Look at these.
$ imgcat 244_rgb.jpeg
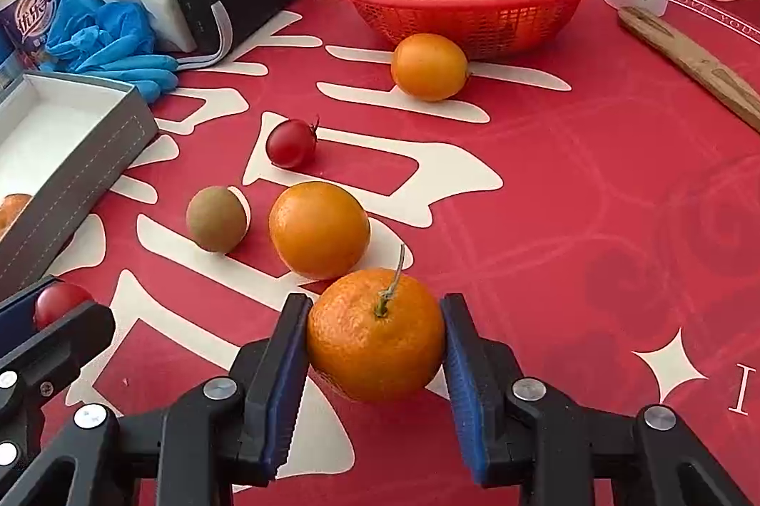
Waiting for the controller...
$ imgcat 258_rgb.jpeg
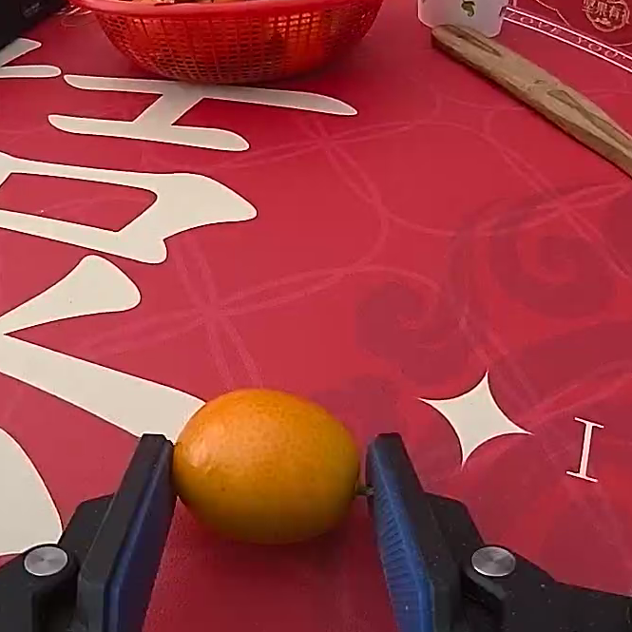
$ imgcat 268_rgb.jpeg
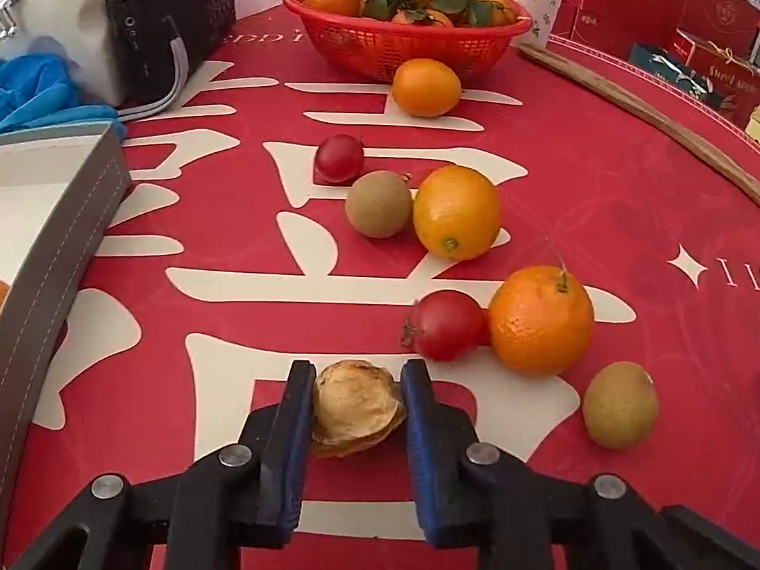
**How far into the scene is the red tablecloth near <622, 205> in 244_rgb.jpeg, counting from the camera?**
about 15.7cm

